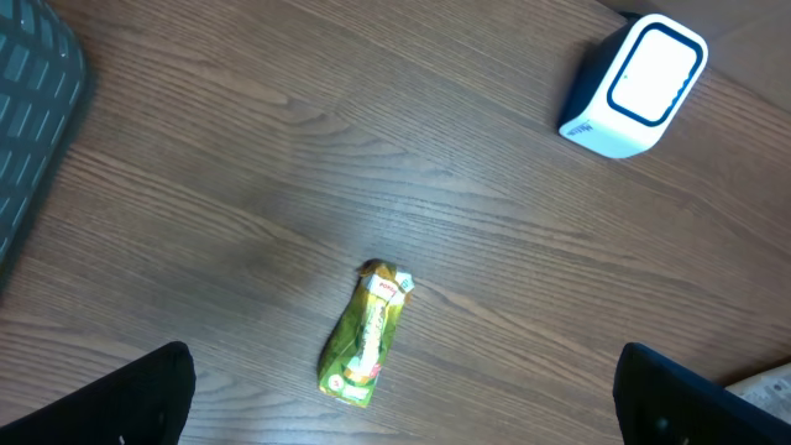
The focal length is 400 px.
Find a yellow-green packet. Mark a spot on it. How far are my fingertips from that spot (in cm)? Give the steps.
Where the fingertips would meet: pixel (394, 366), depth ≈ 9.5 cm
Yellow-green packet: pixel (361, 339), depth ≈ 37.8 cm
Forward = object depth - fingertip depth = 37.8 - 9.5 = 28.3 cm
Right of the fingertips ≈ -3.4 cm
Down from the fingertips ≈ 7.5 cm
Total distance = √(forward² + right² + down²) = √(28.3² + (-3.4)² + 7.5²) = 29.5 cm
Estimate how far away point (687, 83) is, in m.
0.396
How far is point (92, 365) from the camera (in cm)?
37.8
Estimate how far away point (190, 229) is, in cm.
38.9
